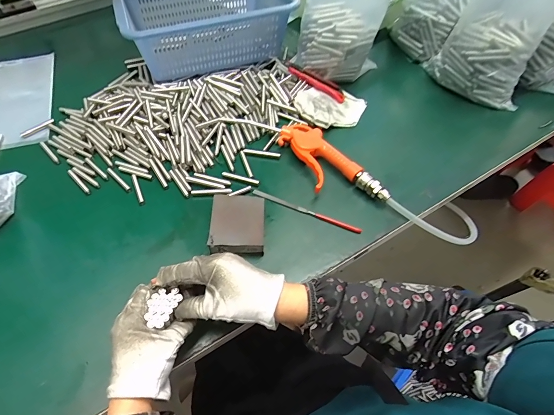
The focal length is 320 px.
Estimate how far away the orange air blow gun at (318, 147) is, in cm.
47.1
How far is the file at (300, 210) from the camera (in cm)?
44.8
